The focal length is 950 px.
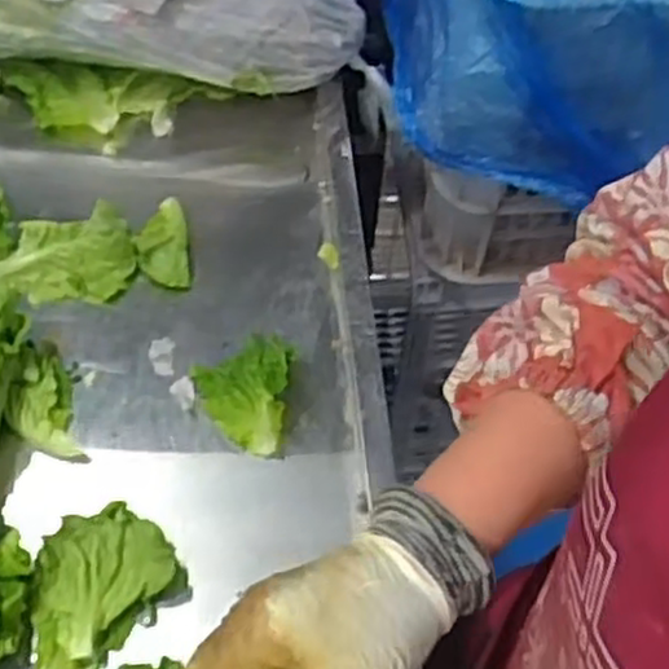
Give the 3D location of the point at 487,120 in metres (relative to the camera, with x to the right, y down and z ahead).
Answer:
(0.109, -0.152, 0.688)

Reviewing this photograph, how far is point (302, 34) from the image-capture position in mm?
681

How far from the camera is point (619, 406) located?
402mm

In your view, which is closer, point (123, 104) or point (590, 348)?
point (590, 348)

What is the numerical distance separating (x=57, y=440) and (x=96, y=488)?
3.9 centimetres

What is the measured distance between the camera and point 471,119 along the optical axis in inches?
26.98

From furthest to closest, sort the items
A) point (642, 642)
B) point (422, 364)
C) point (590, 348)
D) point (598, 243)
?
point (422, 364) → point (598, 243) → point (590, 348) → point (642, 642)

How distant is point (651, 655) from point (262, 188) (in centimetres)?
60.6

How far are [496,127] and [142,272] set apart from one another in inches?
10.75

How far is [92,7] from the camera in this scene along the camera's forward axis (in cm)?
67.1

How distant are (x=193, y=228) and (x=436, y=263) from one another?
28.3cm

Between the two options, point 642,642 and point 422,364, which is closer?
point 642,642

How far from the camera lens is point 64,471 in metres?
0.593

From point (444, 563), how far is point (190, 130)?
47.7 centimetres

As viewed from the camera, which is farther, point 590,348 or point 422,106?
point 422,106

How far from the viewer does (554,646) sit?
0.362m

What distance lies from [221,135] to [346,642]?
50.3 cm

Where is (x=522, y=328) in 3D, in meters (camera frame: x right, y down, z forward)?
(0.087, -0.003, 0.441)

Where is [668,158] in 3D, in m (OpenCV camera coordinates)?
(0.146, -0.076, 0.418)

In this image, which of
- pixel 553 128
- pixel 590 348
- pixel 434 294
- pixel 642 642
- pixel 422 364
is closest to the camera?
pixel 642 642

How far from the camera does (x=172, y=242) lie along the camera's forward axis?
64.9cm

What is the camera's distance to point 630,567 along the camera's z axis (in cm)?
27.8

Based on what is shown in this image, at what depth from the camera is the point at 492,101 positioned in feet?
2.206
